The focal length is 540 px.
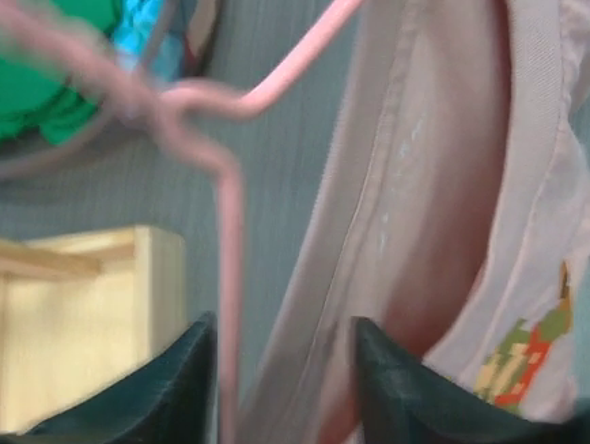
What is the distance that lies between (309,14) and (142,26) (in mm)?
155

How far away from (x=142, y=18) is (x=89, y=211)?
0.675ft

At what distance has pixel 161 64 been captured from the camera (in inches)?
19.72

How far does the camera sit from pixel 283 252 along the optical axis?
47.2cm

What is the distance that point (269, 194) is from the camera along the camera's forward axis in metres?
0.49

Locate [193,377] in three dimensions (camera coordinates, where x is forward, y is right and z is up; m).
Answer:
(0.103, -0.020, -0.030)

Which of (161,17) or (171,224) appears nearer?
(161,17)

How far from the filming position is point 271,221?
483mm

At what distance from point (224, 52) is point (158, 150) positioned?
0.12 m

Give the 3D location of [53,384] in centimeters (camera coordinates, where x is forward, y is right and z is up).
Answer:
(52.8, -24.4, -16.4)

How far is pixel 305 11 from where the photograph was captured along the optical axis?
20.51 inches

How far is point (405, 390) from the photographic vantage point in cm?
8.9

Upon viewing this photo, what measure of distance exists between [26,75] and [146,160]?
6.62 inches

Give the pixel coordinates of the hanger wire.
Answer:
(227,243)

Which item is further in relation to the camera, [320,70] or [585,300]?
[320,70]

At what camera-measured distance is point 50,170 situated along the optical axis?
600mm

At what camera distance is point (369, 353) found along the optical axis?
11.1cm

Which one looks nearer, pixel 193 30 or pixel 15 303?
pixel 193 30
